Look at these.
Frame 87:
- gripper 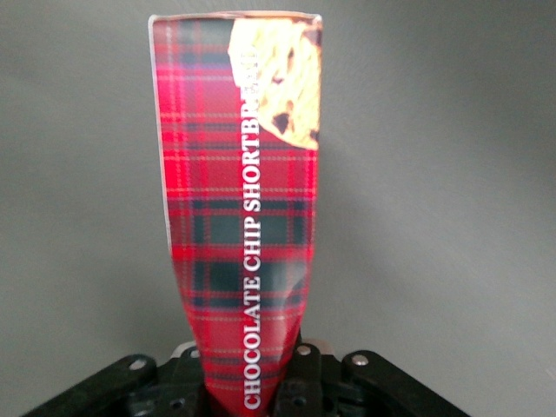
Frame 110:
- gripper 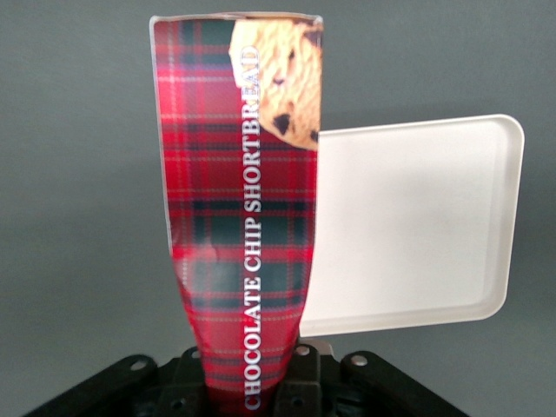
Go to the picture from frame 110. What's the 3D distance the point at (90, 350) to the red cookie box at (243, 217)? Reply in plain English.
The distance is about 50cm.
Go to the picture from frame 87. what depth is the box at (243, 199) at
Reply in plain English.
I'd say 9cm.
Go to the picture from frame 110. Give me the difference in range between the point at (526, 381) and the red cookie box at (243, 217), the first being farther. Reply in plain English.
It's 40cm farther away.
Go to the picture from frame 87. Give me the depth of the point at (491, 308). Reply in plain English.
It's 25cm away.
